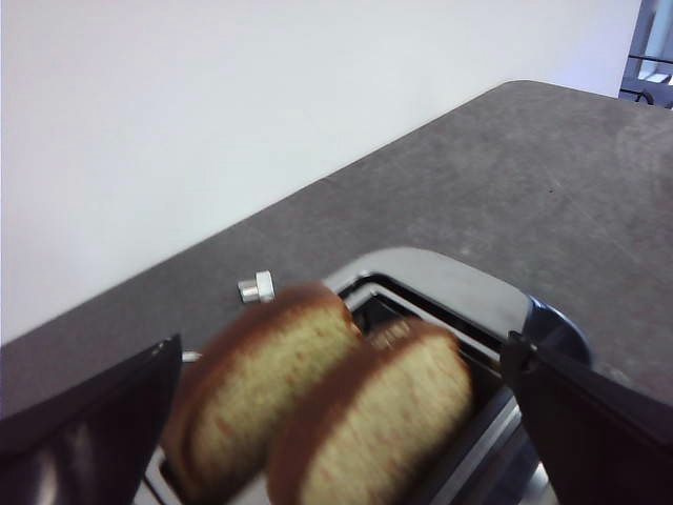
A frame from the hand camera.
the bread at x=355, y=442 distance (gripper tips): 6.7 centimeters
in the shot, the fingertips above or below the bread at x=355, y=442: above
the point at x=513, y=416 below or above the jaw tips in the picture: below
